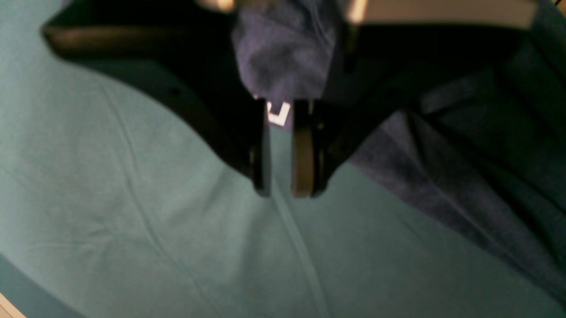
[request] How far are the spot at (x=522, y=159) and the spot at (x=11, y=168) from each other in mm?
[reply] 515 millimetres
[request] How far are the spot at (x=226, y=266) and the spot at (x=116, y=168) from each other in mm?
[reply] 156 millimetres
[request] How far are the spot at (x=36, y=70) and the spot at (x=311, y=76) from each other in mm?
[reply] 262 millimetres
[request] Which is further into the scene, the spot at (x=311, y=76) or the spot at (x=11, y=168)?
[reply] The spot at (x=11, y=168)
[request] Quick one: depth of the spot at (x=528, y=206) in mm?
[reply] 221 millimetres
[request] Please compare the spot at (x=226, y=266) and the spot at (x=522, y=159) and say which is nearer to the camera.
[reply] The spot at (x=522, y=159)
